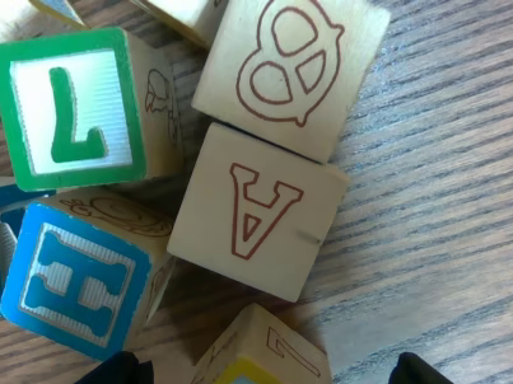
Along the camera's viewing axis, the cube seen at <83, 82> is 8 cm out.
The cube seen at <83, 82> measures 4 cm across.
